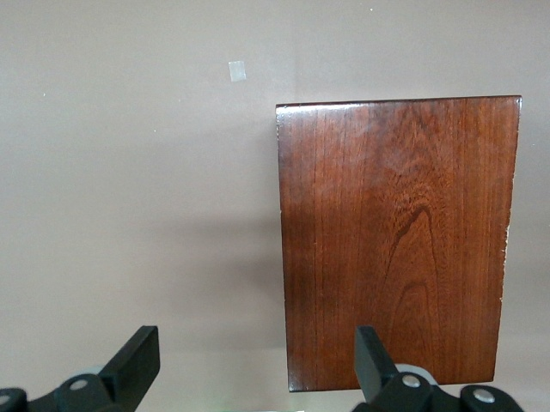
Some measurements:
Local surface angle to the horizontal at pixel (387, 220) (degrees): 1 deg
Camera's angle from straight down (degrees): 10 deg
